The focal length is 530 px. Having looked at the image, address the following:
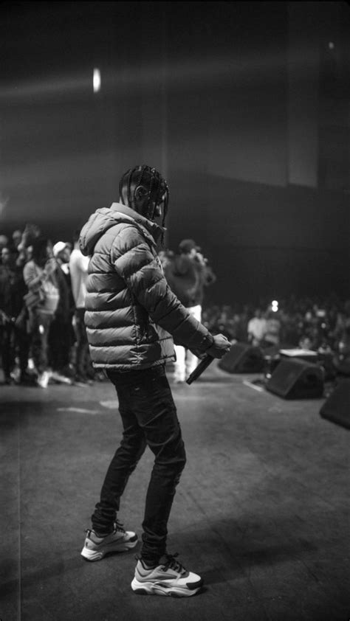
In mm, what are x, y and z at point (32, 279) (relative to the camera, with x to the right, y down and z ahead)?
(-1759, -377, 6484)

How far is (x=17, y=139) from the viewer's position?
9.69 meters

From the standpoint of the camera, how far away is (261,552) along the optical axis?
2.53 metres

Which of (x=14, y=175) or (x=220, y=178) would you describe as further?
(x=220, y=178)

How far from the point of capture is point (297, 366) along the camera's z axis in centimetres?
621

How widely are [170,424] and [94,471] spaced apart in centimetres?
172

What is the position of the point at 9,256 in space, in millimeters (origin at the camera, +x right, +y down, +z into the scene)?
(-2174, -712, 6906)

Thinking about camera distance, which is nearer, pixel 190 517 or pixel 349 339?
pixel 190 517

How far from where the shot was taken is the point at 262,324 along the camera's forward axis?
990 cm

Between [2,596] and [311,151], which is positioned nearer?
[2,596]

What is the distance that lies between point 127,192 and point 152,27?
10564mm

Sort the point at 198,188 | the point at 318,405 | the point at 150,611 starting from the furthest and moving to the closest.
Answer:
the point at 198,188
the point at 318,405
the point at 150,611

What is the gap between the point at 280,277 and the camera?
14.5 meters

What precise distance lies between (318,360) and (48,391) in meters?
3.42

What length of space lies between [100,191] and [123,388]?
889cm

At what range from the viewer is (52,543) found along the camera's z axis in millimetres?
2592

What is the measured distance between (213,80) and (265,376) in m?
8.18

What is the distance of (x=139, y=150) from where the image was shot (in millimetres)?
11000

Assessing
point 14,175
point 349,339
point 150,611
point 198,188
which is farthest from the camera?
point 198,188

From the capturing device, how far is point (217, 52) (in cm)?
1188

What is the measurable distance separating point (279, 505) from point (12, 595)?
1.61 meters

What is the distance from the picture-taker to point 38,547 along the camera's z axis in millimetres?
2547

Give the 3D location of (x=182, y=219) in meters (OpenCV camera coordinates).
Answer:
(0.18, -2.33, 13.43)
